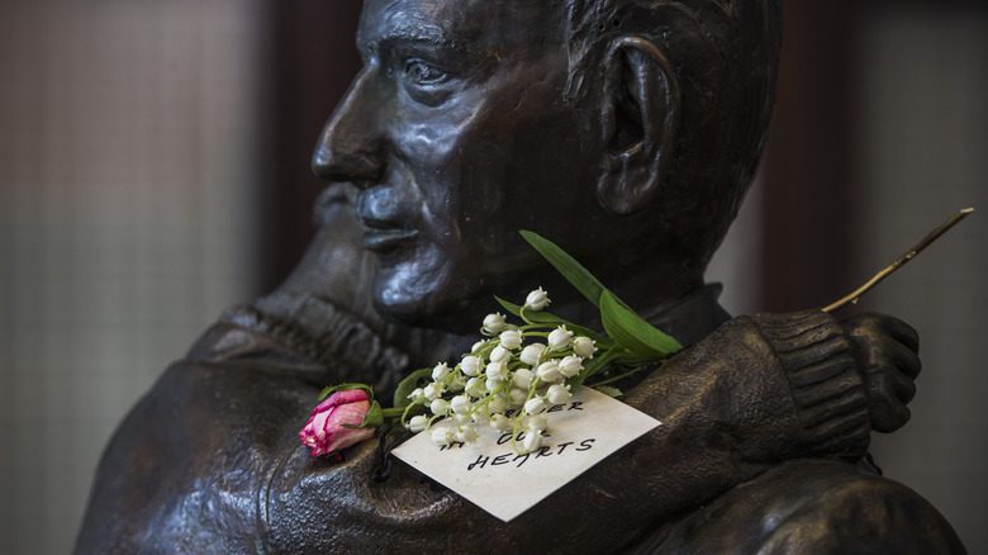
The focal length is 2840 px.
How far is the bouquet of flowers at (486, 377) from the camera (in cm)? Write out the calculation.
Edge pixels: (313, 456), (565, 254)
Physical span ≈ 12.8 cm
Span in pixels = √((565 − 313)² + (456 − 254)²) = 323 px
Distance = focal length × physical span ÷ span in pixels = 2840 × 12.8 ÷ 323 = 112.5 cm
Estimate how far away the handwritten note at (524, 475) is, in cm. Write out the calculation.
Edge pixels: (434, 480), (659, 421)
Physical span ≈ 9.0 cm
Span in pixels = √((659 − 434)² + (480 − 421)²) = 233 px
Distance = focal length × physical span ÷ span in pixels = 2840 × 9.0 ÷ 233 = 109.7 cm
